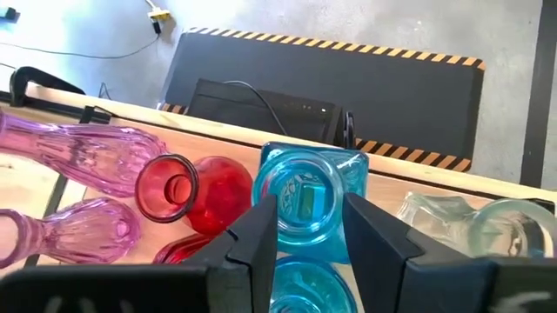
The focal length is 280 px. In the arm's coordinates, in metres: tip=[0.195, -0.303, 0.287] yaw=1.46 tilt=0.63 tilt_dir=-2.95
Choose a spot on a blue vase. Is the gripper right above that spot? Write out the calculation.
Blue vase: at (304, 196)
Spot straight below the gripper: (318, 208)
Offset right in the image ~ -0.007 m
Offset up in the image ~ 0.005 m
Image right, in the arm's axes = (cos(yaw), sin(yaw)) = (cos(1.46), sin(1.46)) = (0.111, 0.994)
Image up, in the arm's axes = (-sin(yaw), cos(yaw)) = (-0.994, 0.111)
Move = offset right * image right + offset up * image up = -0.007 * (0.111, 0.994) + 0.005 * (-0.994, 0.111) = (-0.006, -0.006) m
Goal = tip + move = (0.195, -0.303) + (-0.006, -0.006) = (0.189, -0.309) m
Length of the move = sqrt((-0.006)**2 + (-0.006)**2) = 0.008 m
Lined up (within 0.02 m)? 0.008 < 0.02, so yes
